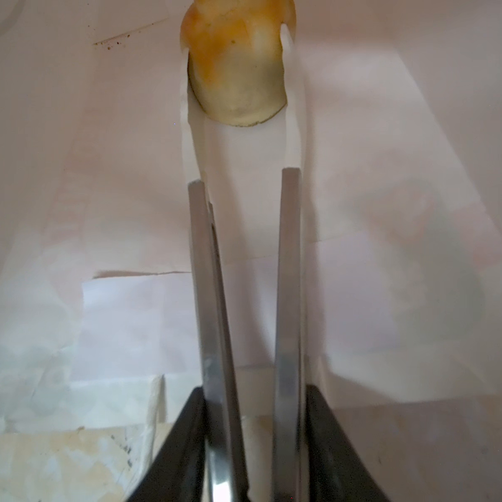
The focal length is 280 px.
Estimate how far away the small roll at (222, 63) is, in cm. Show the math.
True span ≈ 4.7 cm
Edge pixels: (189, 63), (282, 63)
Span in pixels = 282 − 189 = 93 px
Depth = focal length × true span ÷ span in pixels = 280 × 4.7 ÷ 93 = 14.2 cm
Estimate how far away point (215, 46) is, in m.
0.137
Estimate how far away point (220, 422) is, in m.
0.083
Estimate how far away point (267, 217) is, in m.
0.136
